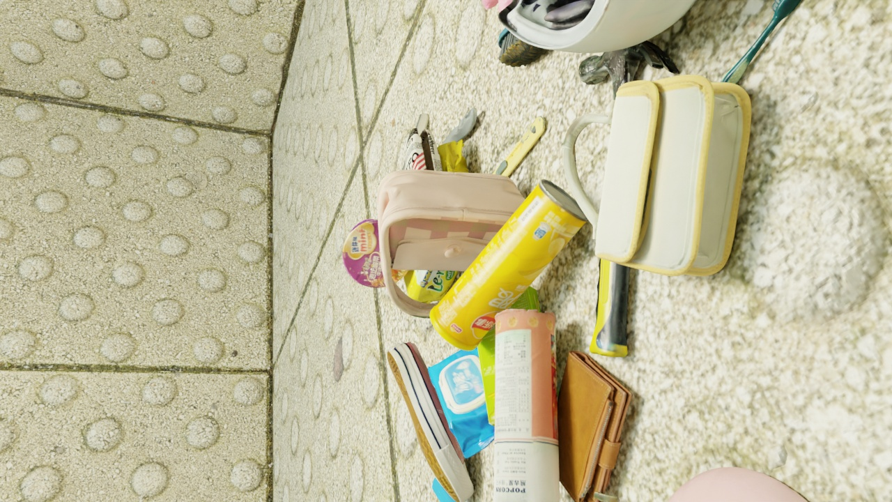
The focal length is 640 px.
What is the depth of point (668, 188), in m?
0.538
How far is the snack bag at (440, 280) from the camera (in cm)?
102.1
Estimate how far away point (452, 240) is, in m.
0.824
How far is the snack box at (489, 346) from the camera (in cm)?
77.2
